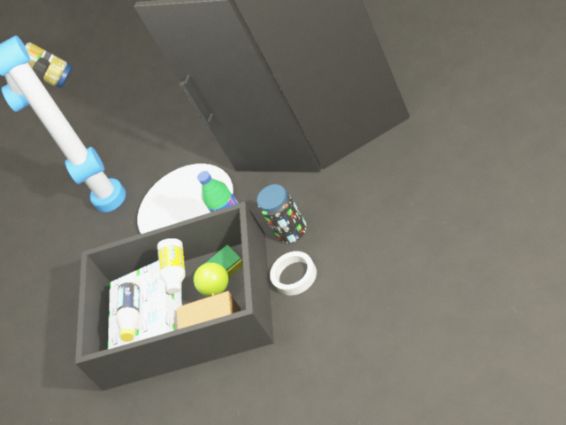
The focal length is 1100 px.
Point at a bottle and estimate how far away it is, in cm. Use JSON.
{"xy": [127, 307], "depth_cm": 233.9}
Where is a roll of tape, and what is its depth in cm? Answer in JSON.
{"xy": [287, 261], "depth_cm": 241.3}
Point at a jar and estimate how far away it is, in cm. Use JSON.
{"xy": [281, 213], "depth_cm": 237.5}
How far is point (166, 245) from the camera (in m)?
2.39
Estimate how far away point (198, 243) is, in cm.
249.0
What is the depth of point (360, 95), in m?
2.45
